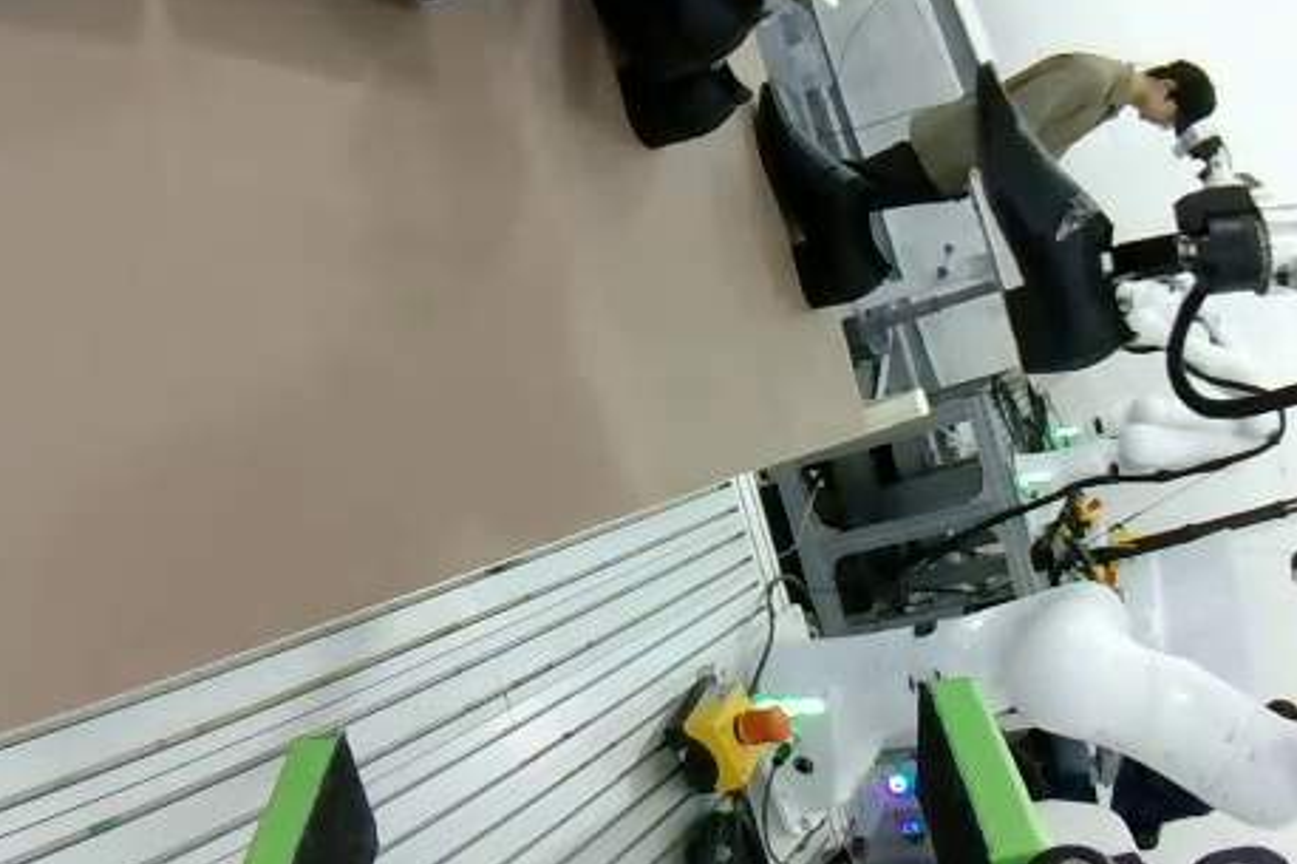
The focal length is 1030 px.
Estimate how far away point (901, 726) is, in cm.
101.2
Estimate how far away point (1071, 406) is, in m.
3.363
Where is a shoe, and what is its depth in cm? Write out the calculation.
Location: (825, 196)
Edges: (780, 202), (861, 177)
Span in pixels = √((861 − 780)² + (202 − 177)²) = 85 px
Actual span ≈ 9.6 cm
Depth = focal length × actual span ÷ span in pixels = 1030 × 9.6 ÷ 85 = 116.3 cm
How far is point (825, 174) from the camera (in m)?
1.101
